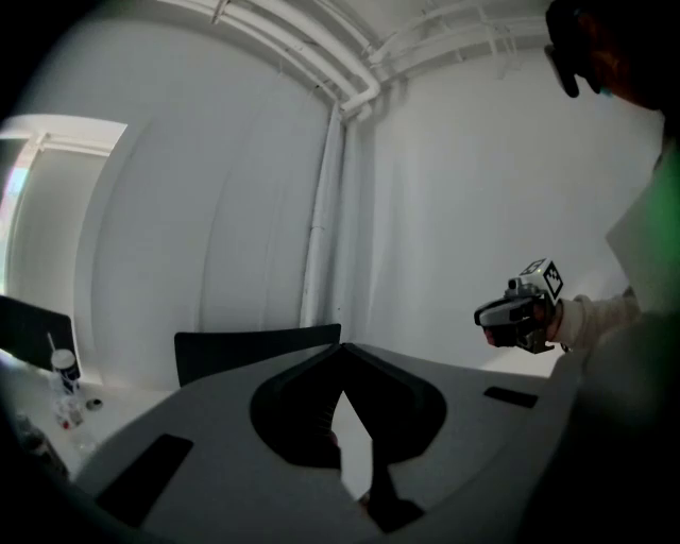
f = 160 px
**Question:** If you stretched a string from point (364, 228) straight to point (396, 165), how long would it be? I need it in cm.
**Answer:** 59.0

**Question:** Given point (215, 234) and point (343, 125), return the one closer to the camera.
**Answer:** point (215, 234)

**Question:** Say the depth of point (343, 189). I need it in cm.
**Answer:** 109.8

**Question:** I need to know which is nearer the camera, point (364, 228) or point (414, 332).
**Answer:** point (414, 332)

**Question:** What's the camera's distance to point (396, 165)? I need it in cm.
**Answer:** 111.2

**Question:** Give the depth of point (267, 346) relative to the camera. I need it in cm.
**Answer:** 58.7

